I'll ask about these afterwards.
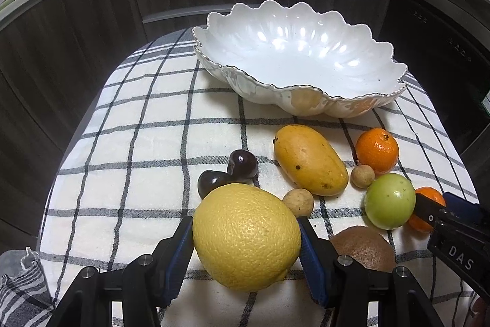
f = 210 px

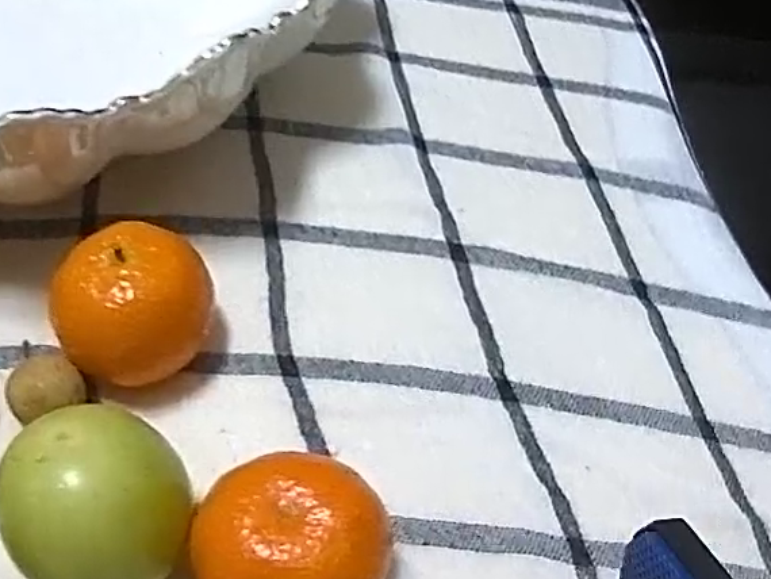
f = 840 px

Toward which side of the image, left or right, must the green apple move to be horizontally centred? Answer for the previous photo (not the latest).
left
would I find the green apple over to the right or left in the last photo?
left
